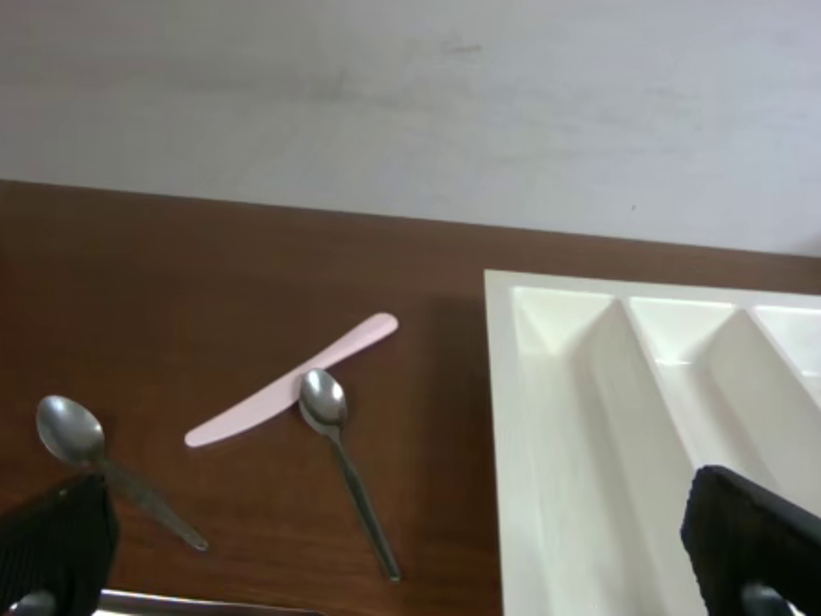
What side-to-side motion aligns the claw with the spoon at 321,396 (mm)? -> left by 48mm
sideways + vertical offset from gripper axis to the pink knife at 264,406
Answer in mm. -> left by 85mm / down by 151mm
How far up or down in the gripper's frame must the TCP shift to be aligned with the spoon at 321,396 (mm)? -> down by 137mm
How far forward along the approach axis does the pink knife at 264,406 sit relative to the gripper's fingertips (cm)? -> roughly 22.5cm
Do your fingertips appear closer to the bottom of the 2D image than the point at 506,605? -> no
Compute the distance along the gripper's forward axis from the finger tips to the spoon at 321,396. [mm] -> roughly 216mm
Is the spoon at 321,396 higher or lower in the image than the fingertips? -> higher
